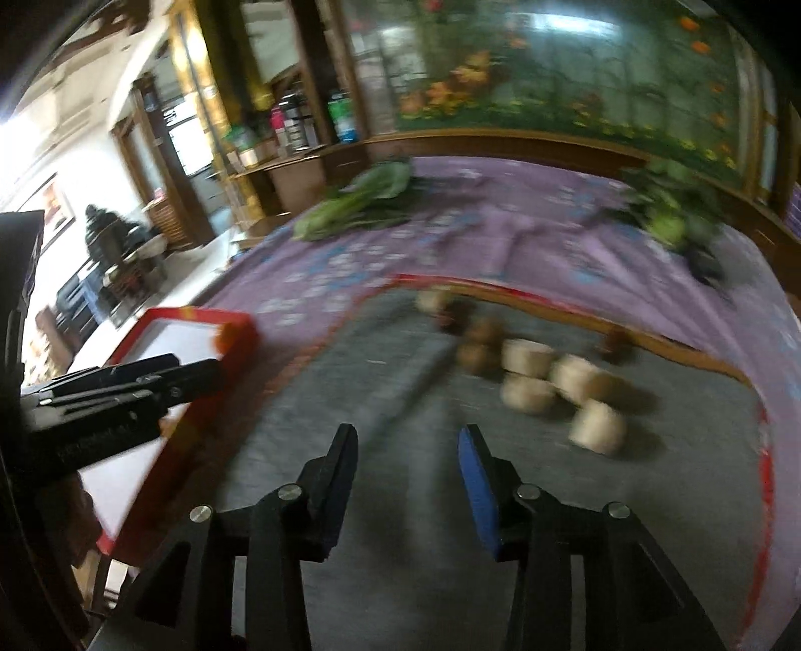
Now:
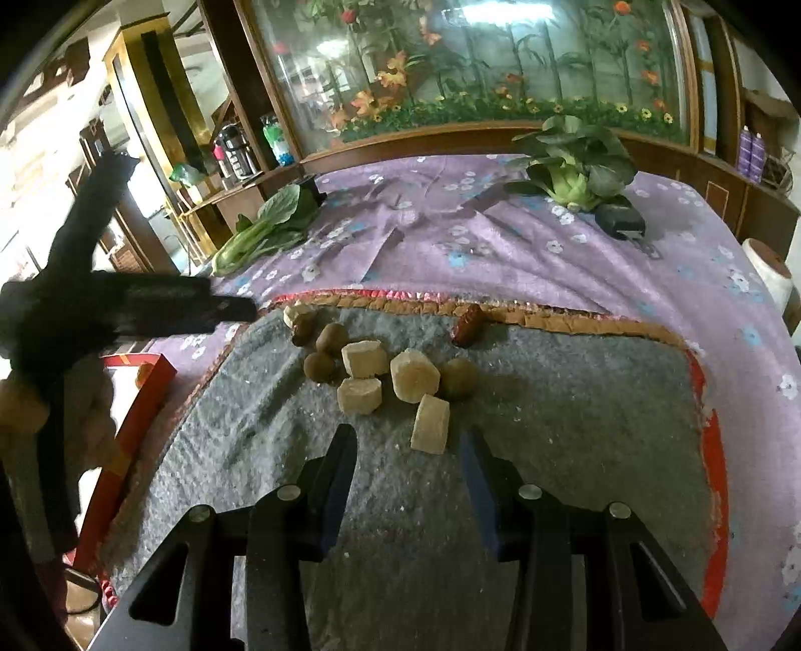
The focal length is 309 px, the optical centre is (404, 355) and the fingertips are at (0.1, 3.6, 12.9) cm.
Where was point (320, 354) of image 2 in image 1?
[479, 346]
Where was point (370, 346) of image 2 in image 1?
[542, 347]
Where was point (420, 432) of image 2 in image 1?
[599, 435]
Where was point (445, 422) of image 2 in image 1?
[621, 428]
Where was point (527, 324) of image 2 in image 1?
[654, 350]
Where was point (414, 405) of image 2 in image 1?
[576, 408]
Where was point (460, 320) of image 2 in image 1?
[606, 336]
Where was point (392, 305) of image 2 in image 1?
[540, 309]
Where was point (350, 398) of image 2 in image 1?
[530, 397]
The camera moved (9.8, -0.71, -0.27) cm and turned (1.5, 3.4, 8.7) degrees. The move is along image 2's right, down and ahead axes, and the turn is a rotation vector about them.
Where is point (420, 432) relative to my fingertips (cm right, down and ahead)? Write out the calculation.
Match in image 1: (599, 435)
Lens distortion: too large to triangulate
Depth ≈ 15.0 cm
Right of the camera = (x − centre x) × depth / focal length = (420 − 404) × 15.0 / 309 = 0.8 cm
Down from the camera = (y − centre y) × depth / focal length = (432 − 355) × 15.0 / 309 = 3.7 cm
From the fingertips = (right, down, depth) − fingertips = (0.8, 3.7, 15.0) − (0.1, 3.6, 12.9) = (0.7, 0.1, 2.1) cm
Between the fingers? no
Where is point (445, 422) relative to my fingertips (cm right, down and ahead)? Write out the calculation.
Match in image 1: (621, 428)
Lens distortion: too large to triangulate
Depth ≈ 15.0 cm
Right of the camera = (x − centre x) × depth / focal length = (445 − 404) × 15.0 / 309 = 2.0 cm
Down from the camera = (y − centre y) × depth / focal length = (422 − 355) × 15.0 / 309 = 3.3 cm
From the fingertips = (right, down, depth) − fingertips = (2.0, 3.3, 15.0) − (0.1, 3.6, 12.9) = (1.9, -0.3, 2.1) cm
Between the fingers? no
